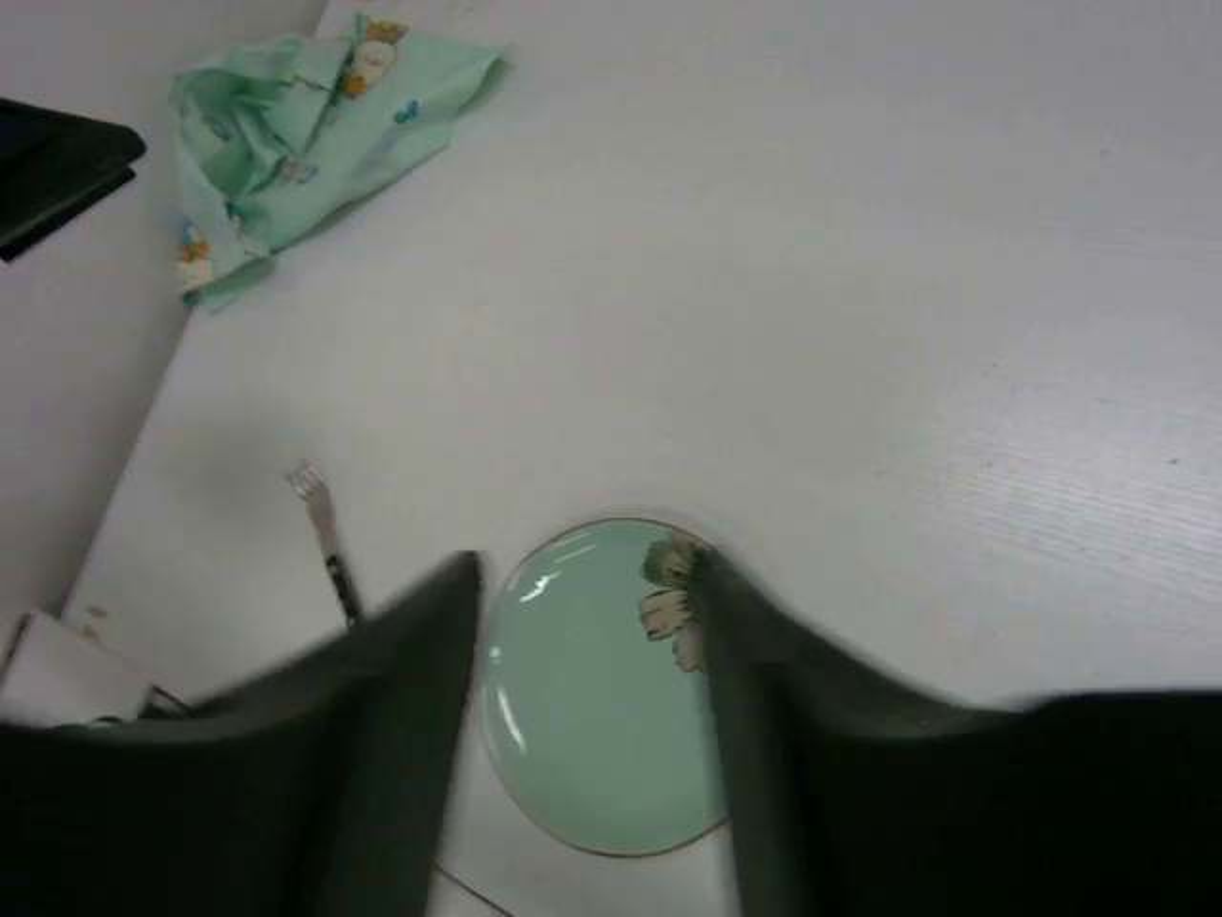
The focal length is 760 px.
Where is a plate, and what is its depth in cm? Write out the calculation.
Position in the image: (592, 692)
Opposite edges: (583, 525), (609, 855)
Apparent size = sqrt((609 - 583)**2 + (855 - 525)**2) = 331 px
Physical size ~ 20.2 cm
Distance = focal length * physical size / apparent size = 760 * 20.2 / 331 = 46.4 cm
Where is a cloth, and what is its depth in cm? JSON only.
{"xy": [298, 125], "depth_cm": 71.9}
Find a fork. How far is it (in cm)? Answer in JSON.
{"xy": [302, 478], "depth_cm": 62.5}
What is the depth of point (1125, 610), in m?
0.379
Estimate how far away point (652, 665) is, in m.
0.471
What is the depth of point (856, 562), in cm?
43.7
